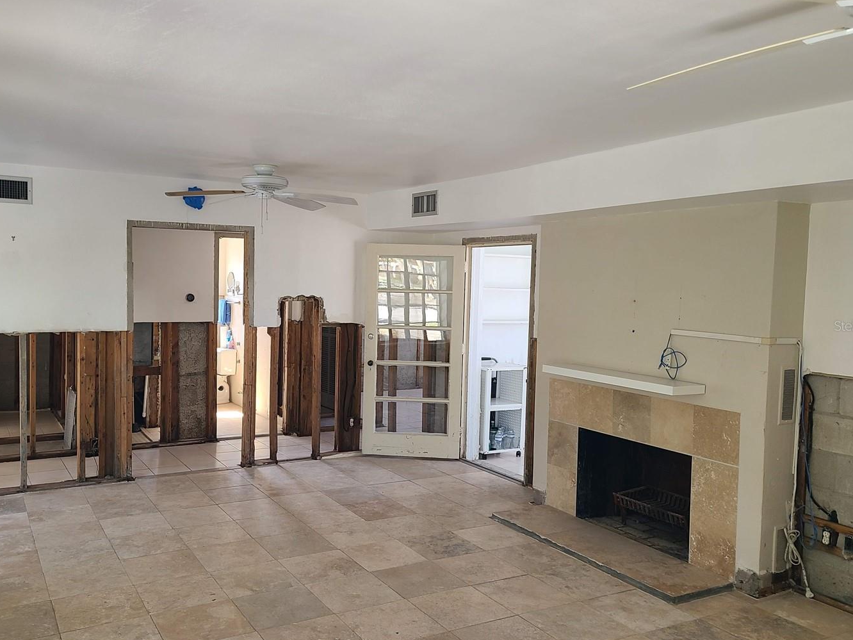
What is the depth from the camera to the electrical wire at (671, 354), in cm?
469.3
